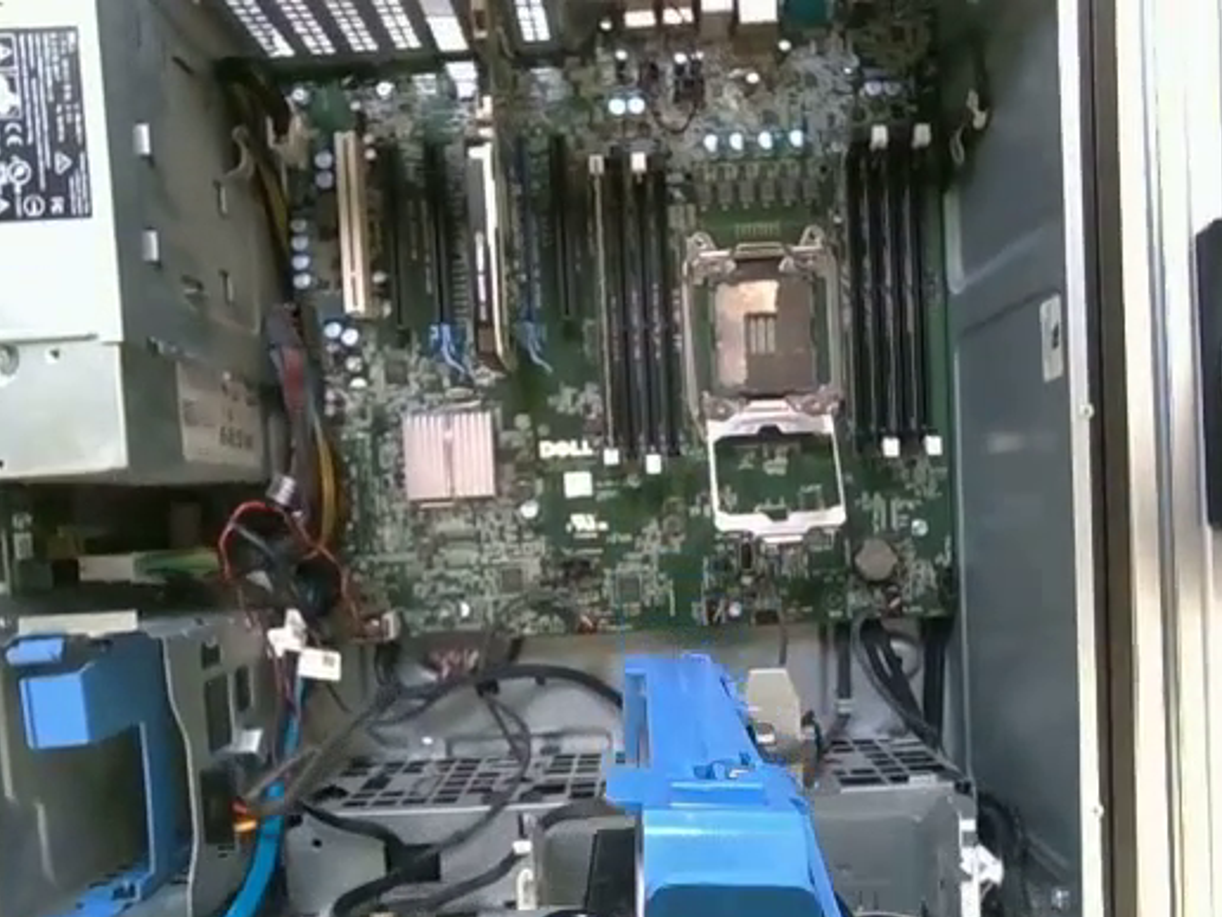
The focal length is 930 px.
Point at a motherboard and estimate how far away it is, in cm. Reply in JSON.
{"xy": [616, 278], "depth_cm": 45.5}
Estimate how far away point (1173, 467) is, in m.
0.488
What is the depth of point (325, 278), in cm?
45.5
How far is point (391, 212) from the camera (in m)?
0.454
